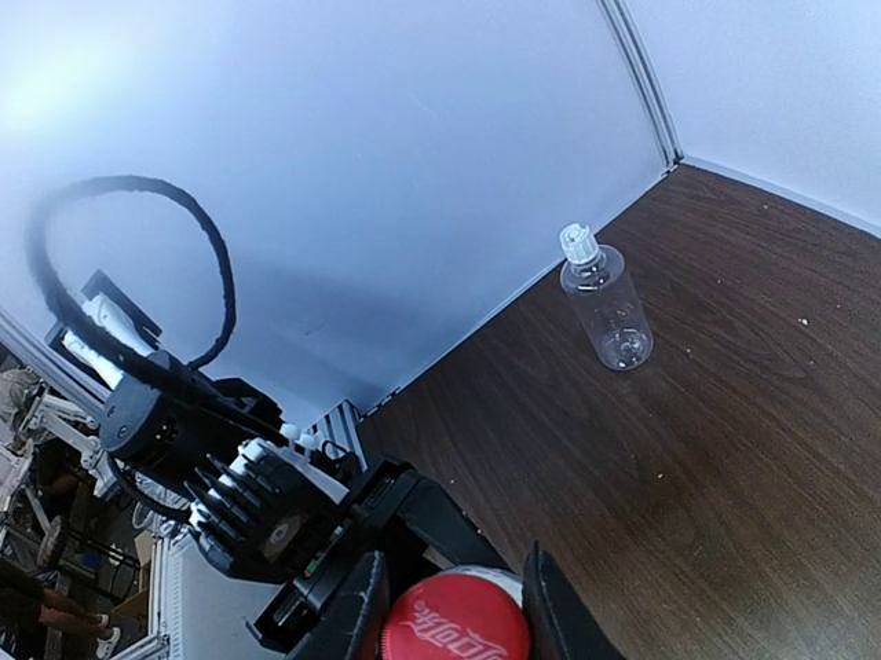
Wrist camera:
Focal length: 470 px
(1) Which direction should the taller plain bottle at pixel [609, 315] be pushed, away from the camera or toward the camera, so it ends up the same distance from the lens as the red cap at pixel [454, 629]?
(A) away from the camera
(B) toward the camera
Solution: (B)
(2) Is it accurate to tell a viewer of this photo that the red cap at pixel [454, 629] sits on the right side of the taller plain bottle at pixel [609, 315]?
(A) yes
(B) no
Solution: (B)
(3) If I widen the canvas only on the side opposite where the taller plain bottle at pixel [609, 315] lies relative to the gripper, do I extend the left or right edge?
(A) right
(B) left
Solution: (B)
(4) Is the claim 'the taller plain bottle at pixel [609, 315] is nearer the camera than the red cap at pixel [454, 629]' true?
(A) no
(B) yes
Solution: (A)
